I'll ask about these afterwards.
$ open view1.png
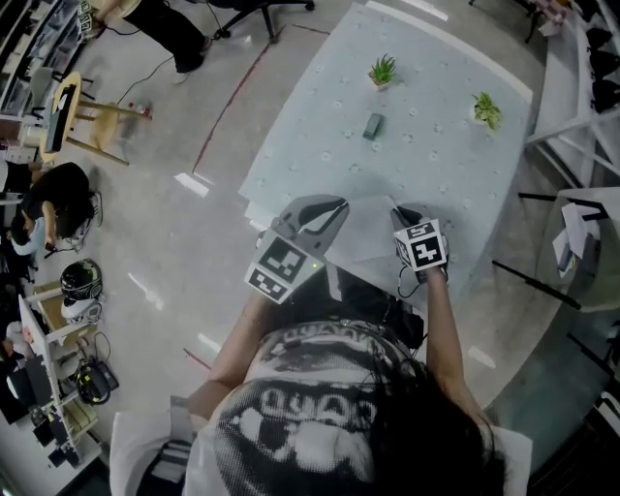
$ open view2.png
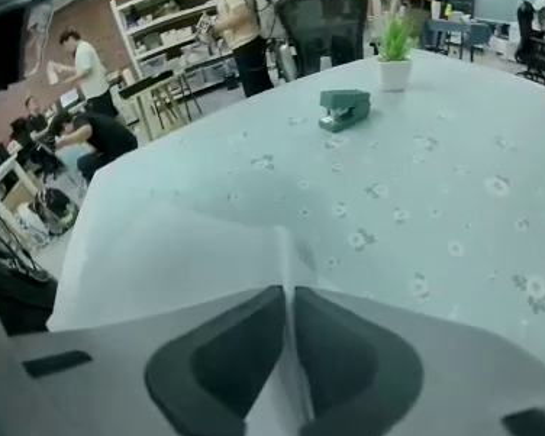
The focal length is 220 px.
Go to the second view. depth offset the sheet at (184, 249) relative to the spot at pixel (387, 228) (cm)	2.7
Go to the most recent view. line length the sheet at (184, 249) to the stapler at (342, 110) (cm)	21.0
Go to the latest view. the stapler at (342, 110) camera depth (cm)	21.5
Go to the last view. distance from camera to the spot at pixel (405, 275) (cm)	11.2
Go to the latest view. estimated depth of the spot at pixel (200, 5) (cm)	252.2
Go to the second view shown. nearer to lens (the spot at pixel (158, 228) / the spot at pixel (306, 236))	spot at pixel (306, 236)
